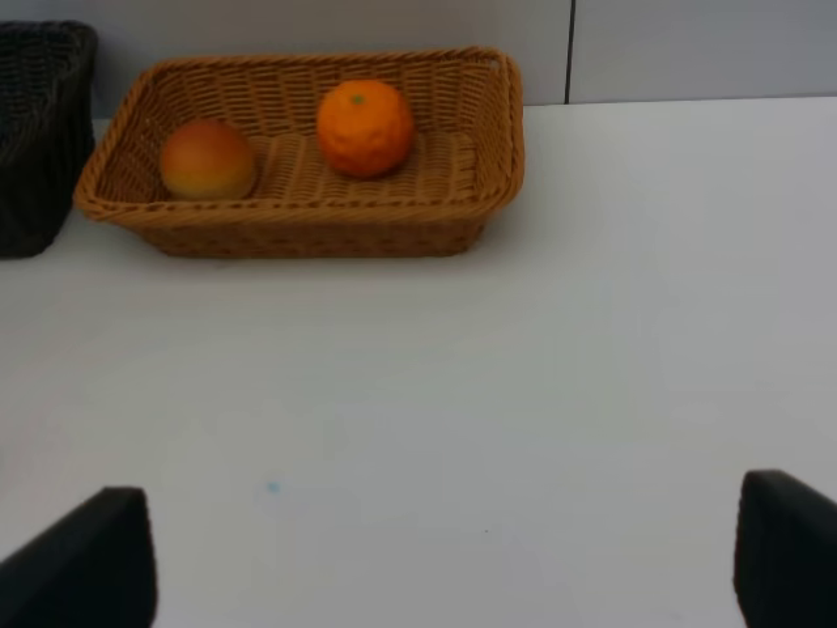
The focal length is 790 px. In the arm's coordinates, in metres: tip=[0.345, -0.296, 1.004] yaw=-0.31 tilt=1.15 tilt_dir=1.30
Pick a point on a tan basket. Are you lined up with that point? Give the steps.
Tan basket: at (302, 229)
Where the gripper would land if it went straight down: below the image
Error right in the image: about -0.087 m
Error up in the image: about 0.334 m
Image right, in the arm's axes = (cos(yaw), sin(yaw)) = (cos(-0.31), sin(-0.31)) = (0.952, -0.305)
Image up, in the arm's axes = (-sin(yaw), cos(yaw)) = (0.305, 0.952)
Move = error right * image right + error up * image up = -0.087 * (0.952, -0.305) + 0.334 * (0.305, 0.952) = (0.019, 0.345) m
Target = tip + move = (0.345, -0.296) + (0.019, 0.345) = (0.364, 0.049) m
Length of the move = sqrt(0.019^2 + 0.345^2) = 0.346 m
Lined up (within 0.02 m)? 0.346 >= 0.02, so no
